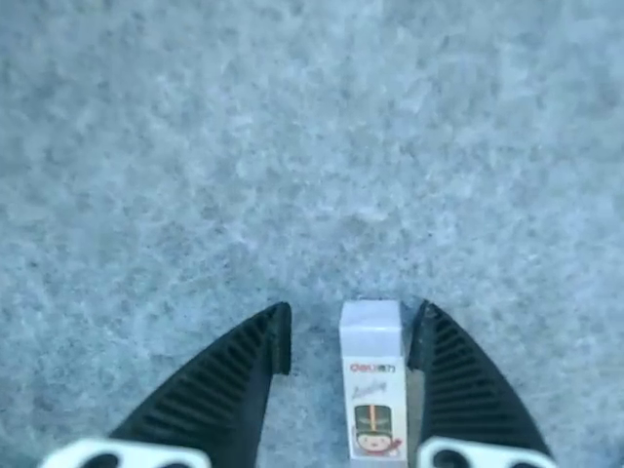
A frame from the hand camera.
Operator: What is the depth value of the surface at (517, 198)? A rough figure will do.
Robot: 11 centimetres
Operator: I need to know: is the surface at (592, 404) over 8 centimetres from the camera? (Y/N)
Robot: Y
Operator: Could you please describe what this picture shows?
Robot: A small white block in a printed sleeve with a cartoon character sits between two black ridged gripper fingers over a mottled blue-grey surface.
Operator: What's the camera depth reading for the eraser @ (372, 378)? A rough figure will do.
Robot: 11 centimetres
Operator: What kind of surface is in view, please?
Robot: A mottled blue-grey surface
